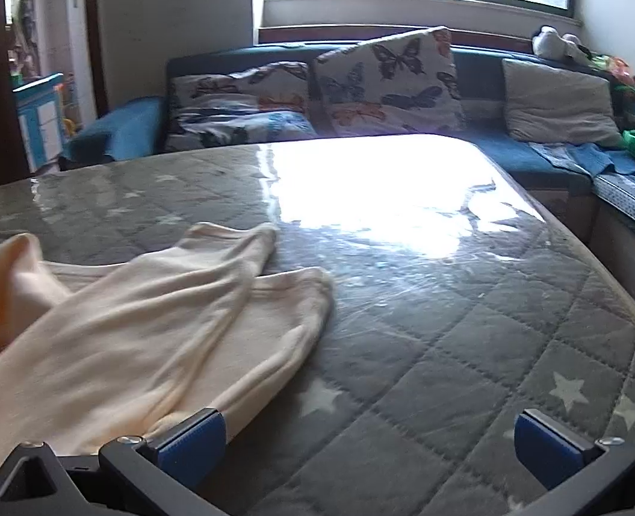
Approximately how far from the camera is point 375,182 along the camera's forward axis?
43.3 cm

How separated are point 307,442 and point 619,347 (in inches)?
7.36

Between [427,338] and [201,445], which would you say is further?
[427,338]

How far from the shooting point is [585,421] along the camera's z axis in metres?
0.174

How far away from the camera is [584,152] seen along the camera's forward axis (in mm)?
1563

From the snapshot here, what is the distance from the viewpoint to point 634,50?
183.0 centimetres

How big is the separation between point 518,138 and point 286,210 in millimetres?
1680

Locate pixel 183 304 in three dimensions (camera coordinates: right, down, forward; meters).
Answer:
(-0.077, 0.025, 0.246)

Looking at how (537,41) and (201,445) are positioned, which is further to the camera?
(537,41)

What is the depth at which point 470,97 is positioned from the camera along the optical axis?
6.164 ft

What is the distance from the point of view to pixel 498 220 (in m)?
0.357

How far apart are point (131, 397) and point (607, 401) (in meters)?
0.234

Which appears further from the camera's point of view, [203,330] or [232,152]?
[232,152]

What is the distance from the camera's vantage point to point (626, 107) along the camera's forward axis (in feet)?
5.860

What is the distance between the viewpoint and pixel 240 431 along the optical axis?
0.614 feet

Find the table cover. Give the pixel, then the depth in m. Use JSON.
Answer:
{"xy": [460, 321], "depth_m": 0.245}

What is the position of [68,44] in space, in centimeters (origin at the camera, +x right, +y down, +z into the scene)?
(-240.7, -206.9, 341.2)

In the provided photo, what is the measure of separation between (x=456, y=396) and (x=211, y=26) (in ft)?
6.848
